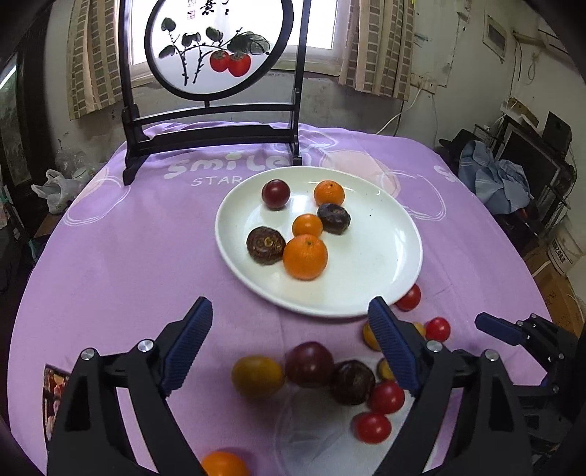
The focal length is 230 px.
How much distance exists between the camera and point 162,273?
0.230 m

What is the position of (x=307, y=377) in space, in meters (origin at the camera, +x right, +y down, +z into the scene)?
(0.013, 0.104, 0.150)

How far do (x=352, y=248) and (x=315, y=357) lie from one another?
15.8 cm

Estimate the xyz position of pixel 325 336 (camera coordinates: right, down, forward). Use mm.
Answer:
(34, 92, 202)

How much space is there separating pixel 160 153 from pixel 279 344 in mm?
479

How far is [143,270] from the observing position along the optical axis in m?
0.228

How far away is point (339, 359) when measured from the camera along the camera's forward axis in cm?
18.6

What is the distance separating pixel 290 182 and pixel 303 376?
0.276m

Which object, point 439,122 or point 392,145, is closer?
point 392,145

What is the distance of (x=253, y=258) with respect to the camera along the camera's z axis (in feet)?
0.788

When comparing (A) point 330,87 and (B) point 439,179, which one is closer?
(B) point 439,179

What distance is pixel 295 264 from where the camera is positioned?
8.65 inches

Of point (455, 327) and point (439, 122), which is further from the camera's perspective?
point (439, 122)

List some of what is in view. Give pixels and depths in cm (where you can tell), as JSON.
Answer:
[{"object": "white plate", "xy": [384, 263], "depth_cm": 26.2}, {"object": "dark wrinkled fruit", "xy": [334, 218], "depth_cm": 27.7}, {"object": "black-framed round screen", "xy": [215, 48]}, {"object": "purple tablecloth", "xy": [120, 257], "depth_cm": 23.5}, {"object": "dark red plum", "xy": [275, 194], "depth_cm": 29.4}, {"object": "largest orange", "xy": [304, 257], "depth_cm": 21.7}]

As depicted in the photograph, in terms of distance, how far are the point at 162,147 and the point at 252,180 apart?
251 mm

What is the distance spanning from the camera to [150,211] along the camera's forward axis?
29.5cm

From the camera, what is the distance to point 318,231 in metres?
0.260

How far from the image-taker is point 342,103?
0.931 meters
